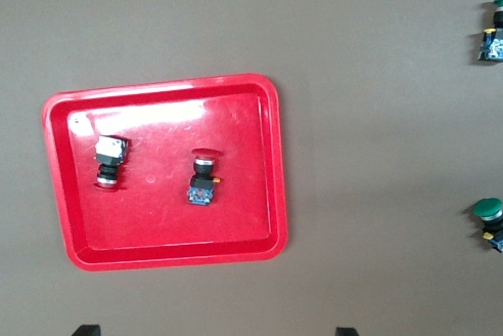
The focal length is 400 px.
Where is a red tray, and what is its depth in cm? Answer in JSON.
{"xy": [141, 224], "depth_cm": 61.2}
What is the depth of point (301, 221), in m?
0.60
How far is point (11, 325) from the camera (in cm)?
66.1
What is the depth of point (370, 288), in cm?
61.9
